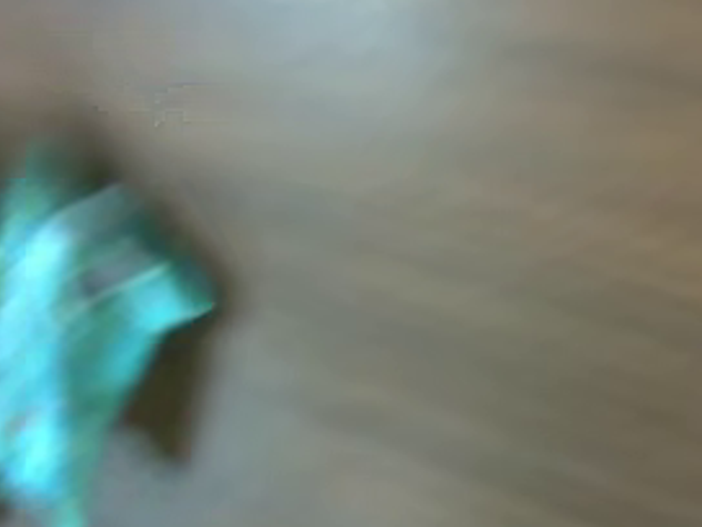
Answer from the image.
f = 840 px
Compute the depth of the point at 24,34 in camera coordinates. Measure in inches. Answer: 12.5 inches
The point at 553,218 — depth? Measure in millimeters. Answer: 238 millimeters
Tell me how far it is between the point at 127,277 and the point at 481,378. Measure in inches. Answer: 4.9 inches
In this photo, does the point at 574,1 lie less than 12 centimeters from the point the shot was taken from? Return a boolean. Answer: false
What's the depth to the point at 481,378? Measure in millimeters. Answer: 259 millimeters
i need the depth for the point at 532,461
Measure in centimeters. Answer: 25.6 centimeters
